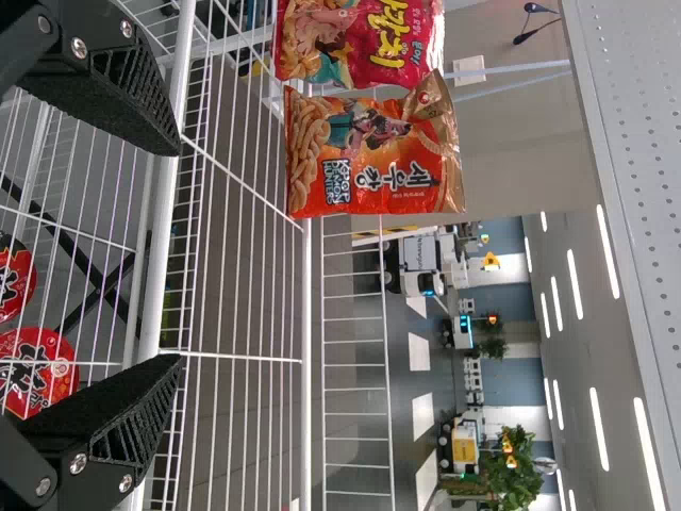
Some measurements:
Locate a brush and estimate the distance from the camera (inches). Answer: I can't tell, because I don't see any brush.
Give me the range from the camera to the orange bag @ x=374, y=154. Round it. Use a full sentence. Answer: Along the camera's viewing axis, the orange bag @ x=374, y=154 is 19 in out.
